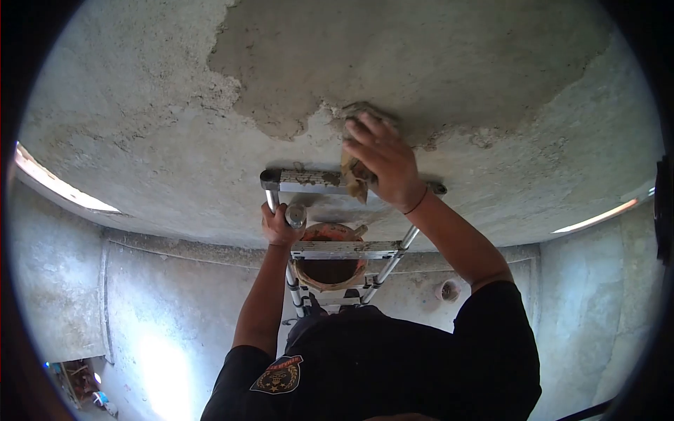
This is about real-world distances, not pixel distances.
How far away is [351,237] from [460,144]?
60.7 cm

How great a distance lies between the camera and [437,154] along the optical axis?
36.8cm

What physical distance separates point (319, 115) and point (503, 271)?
41.3 centimetres

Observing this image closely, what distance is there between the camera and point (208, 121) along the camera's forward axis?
271mm

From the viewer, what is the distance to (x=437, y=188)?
19.15 inches

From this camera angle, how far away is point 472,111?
0.780ft

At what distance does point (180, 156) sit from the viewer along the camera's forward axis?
353 mm

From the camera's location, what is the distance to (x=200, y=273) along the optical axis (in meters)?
1.756

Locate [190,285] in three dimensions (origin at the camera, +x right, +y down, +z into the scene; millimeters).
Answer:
(-1517, 761, 1711)

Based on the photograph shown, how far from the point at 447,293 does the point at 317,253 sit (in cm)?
196.4

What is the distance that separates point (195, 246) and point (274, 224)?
186.0cm

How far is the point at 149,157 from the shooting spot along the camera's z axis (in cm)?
34.0

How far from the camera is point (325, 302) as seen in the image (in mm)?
1171

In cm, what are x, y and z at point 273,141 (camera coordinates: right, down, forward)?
(-11.5, -11.6, 34.3)

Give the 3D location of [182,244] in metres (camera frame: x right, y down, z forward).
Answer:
(-1.593, 0.348, 1.742)

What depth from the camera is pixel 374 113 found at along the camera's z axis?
0.263 m
